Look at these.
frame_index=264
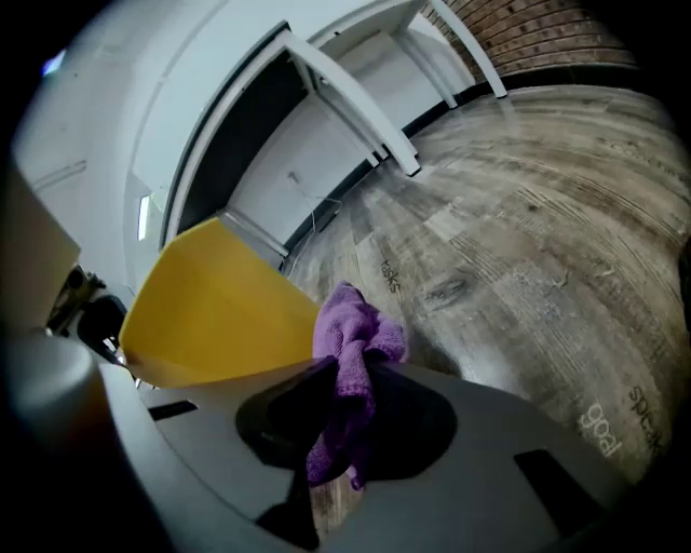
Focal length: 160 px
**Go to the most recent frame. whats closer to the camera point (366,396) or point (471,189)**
point (366,396)

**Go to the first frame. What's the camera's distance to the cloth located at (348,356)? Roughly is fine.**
around 10 centimetres

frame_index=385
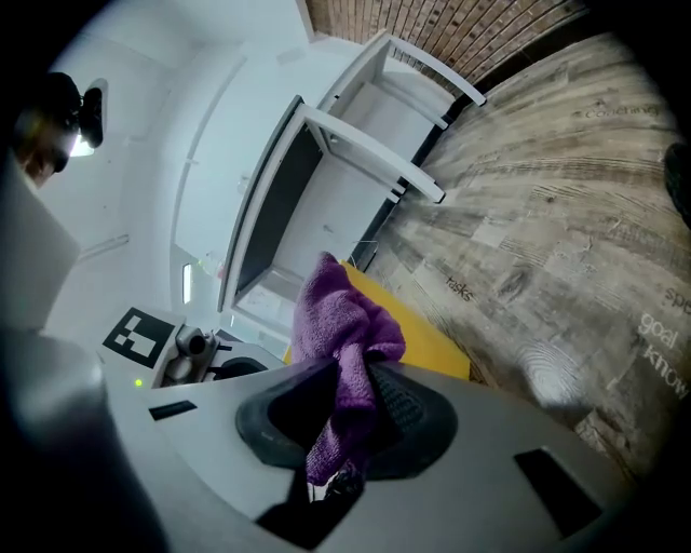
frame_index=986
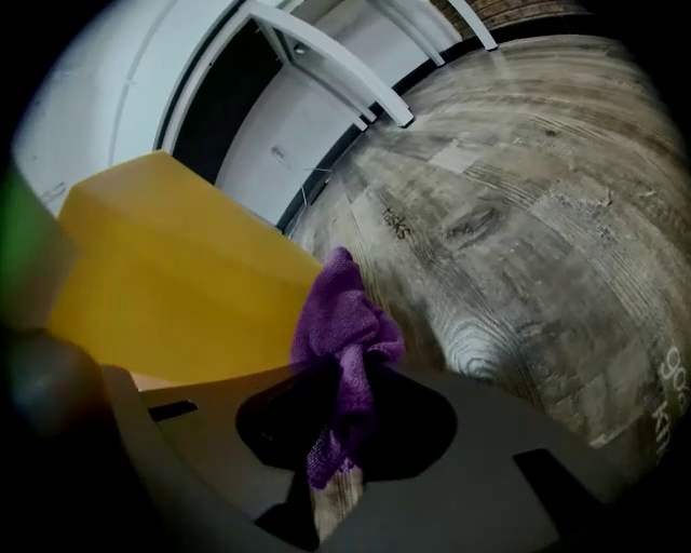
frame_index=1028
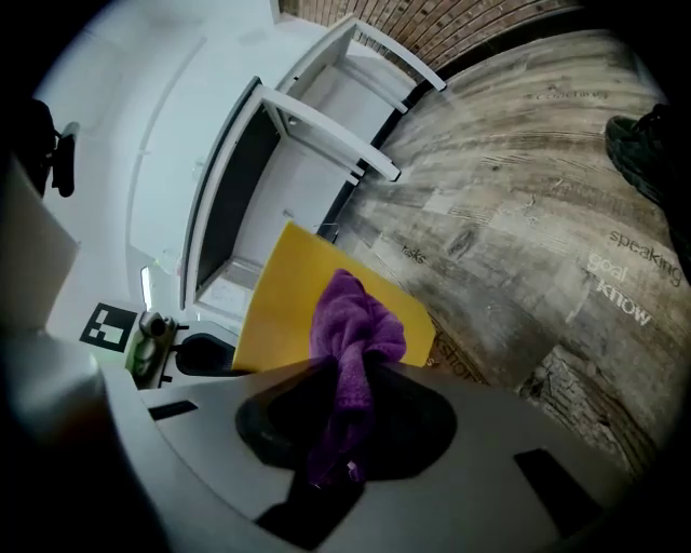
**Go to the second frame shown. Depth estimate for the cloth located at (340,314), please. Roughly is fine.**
around 11 centimetres

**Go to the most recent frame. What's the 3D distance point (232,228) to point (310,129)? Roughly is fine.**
around 98 centimetres

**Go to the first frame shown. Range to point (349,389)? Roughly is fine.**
around 8 centimetres

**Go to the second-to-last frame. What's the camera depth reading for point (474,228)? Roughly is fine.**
around 15 centimetres

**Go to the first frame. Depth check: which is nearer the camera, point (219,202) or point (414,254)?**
point (414,254)

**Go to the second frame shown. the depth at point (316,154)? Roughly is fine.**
around 99 centimetres

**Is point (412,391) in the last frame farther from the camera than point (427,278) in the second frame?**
no

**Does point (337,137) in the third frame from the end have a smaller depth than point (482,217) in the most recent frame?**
no

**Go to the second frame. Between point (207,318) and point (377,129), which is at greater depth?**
point (207,318)

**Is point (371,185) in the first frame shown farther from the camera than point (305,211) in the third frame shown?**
no

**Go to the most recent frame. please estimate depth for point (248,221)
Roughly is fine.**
around 123 centimetres

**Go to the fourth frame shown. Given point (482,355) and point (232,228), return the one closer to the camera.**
point (482,355)

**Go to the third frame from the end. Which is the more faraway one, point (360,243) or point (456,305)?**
point (360,243)

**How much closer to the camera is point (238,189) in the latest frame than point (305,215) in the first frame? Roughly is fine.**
53 centimetres

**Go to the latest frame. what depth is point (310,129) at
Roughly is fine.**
around 99 centimetres

